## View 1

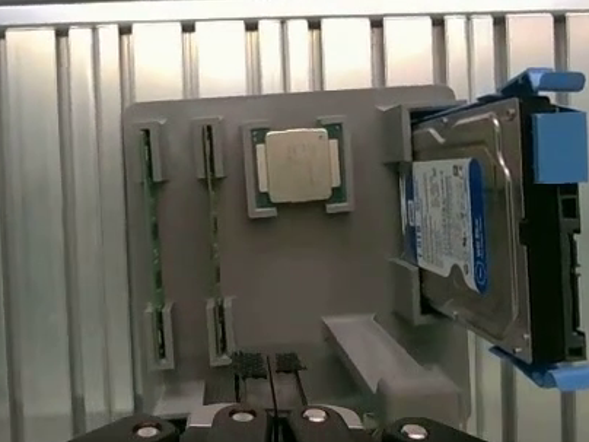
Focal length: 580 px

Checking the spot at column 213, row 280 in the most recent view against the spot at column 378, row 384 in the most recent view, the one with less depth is the spot at column 378, row 384 in the most recent view.
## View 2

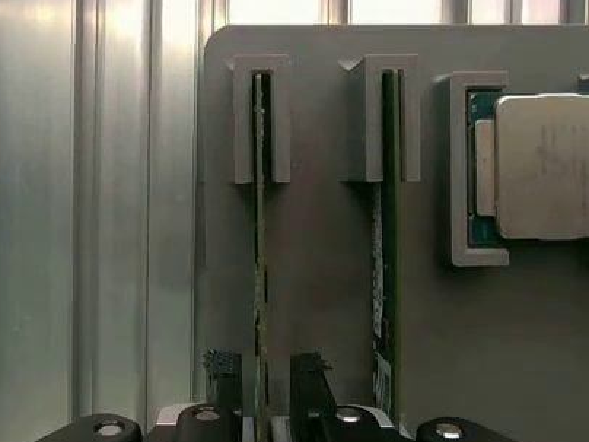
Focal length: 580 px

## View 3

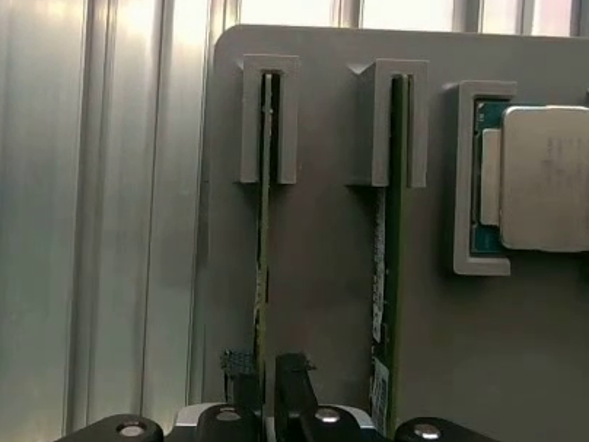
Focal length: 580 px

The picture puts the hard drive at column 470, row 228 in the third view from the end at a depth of 265 millimetres.
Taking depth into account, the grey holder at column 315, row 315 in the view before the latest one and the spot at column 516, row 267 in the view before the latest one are 66 millimetres apart.
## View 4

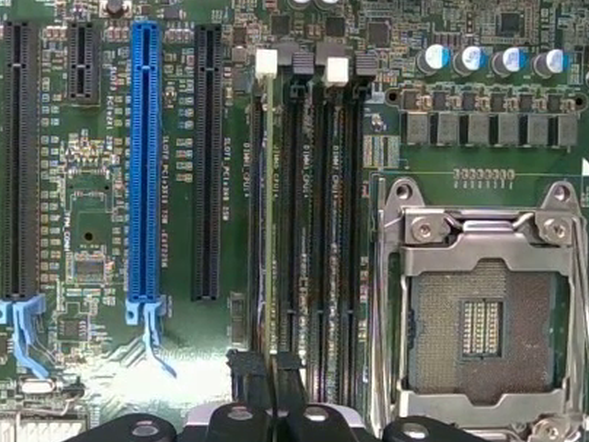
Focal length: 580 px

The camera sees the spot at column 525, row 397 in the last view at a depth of 208 millimetres.
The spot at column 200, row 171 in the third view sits 185 millimetres from the camera.
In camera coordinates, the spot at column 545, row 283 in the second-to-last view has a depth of 192 millimetres.
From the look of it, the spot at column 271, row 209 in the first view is 348 millimetres from the camera.
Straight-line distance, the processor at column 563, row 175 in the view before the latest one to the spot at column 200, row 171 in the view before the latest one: 110 millimetres.
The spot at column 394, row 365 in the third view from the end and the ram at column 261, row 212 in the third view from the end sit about 56 millimetres from each other.
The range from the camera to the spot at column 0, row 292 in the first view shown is 350 millimetres.
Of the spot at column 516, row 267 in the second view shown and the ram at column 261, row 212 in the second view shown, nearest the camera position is the ram at column 261, row 212 in the second view shown.
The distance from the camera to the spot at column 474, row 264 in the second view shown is 178 millimetres.
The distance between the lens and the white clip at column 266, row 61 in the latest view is 174 millimetres.
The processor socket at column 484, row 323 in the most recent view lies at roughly 206 millimetres from the camera.
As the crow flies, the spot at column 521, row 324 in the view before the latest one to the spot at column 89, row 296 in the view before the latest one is 140 millimetres.
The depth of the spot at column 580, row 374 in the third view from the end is 196 millimetres.
